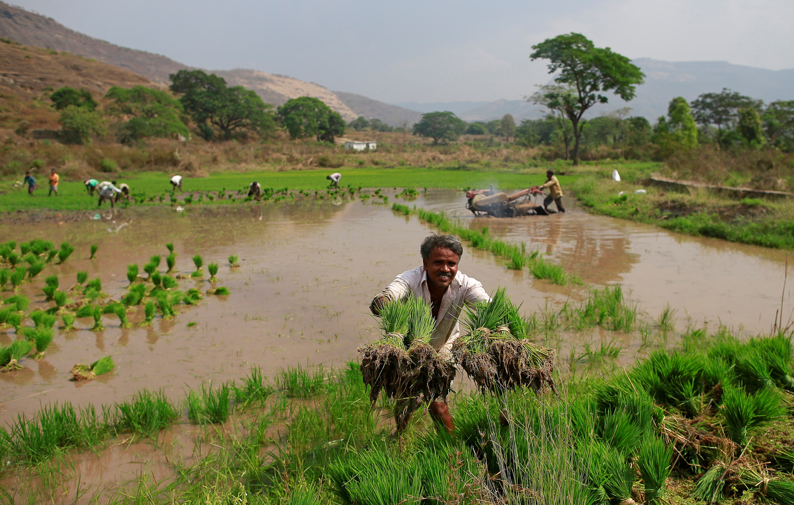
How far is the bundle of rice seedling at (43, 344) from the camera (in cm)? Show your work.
Opposite edges: (49, 328), (34, 358)
True size ≈ 36.1 cm
Apparent size = √((49 - 34)² + (358 - 328)²) = 34 px
Focal length ≈ 450 px
Depth = focal length · true size / apparent size = 450 · 36.1 / 34 = 477.8 cm
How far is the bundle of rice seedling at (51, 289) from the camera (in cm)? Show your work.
Opposite edges: (54, 274), (47, 301)
True size ≈ 39.7 cm
Apparent size = √((54 - 47)² + (301 - 274)²) = 28 px
Depth = focal length · true size / apparent size = 450 · 39.7 / 28 = 638.0 cm
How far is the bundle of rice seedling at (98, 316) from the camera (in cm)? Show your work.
Opposite edges: (97, 305), (96, 330)
True size ≈ 32.5 cm
Apparent size = √((97 - 96)² + (330 - 305)²) = 25 px
Depth = focal length · true size / apparent size = 450 · 32.5 / 25 = 585.0 cm
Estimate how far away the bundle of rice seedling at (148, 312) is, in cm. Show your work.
Opposite edges: (152, 301), (143, 326)
True size ≈ 33.6 cm
Apparent size = √((152 - 143)² + (326 - 301)²) = 27 px
Depth = focal length · true size / apparent size = 450 · 33.6 / 27 = 560.0 cm
